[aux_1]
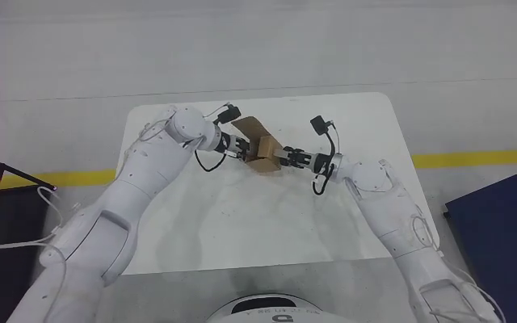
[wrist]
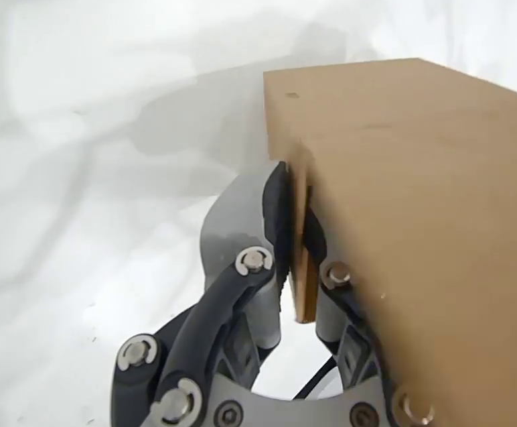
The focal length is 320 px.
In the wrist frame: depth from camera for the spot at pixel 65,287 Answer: approx. 6.2 in
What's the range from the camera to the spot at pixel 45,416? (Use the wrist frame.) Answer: approx. 7.2 in
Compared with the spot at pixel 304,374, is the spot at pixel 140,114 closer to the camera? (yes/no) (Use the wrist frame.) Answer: yes
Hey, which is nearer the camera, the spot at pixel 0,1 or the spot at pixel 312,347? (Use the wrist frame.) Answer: the spot at pixel 0,1
